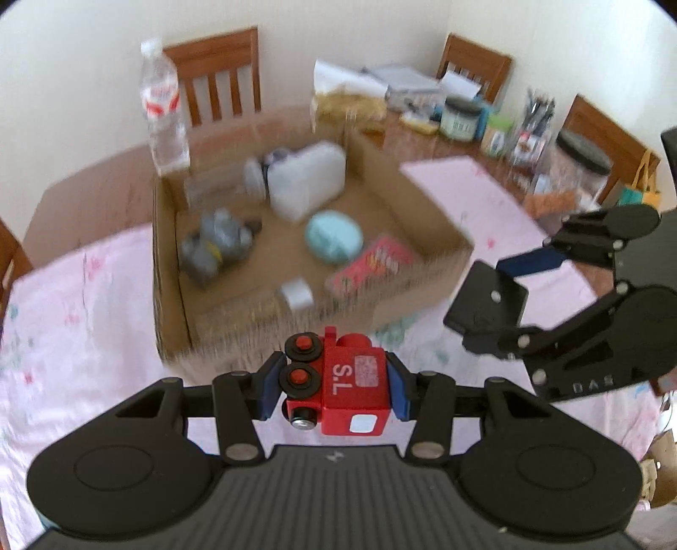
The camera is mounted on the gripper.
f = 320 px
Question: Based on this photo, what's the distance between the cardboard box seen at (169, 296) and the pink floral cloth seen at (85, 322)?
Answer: 14.3 centimetres.

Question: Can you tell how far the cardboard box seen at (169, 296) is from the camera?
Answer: 23.4 centimetres.

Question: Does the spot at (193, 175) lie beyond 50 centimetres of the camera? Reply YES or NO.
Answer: NO.

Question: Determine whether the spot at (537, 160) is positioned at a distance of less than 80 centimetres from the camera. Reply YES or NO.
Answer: YES.

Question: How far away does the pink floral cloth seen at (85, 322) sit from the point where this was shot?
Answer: 26.2 centimetres.

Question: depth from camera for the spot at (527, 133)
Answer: 43.7 centimetres.

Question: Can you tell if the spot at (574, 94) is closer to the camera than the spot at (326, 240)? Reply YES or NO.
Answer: NO.

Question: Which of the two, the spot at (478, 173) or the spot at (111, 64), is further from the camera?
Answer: The spot at (111, 64).

